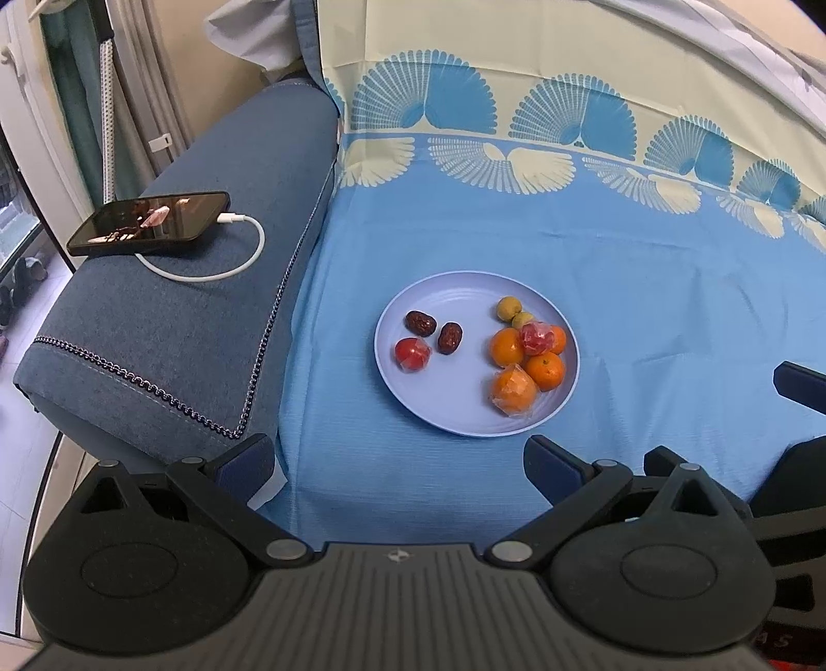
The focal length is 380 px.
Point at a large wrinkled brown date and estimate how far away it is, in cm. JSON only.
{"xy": [448, 341], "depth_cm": 37.3}
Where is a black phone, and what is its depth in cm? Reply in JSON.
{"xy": [159, 222], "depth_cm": 26.8}
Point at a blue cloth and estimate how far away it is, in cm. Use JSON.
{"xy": [684, 310], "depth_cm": 40.7}
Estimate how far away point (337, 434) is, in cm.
32.9
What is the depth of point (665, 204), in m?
0.56
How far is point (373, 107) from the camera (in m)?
0.60
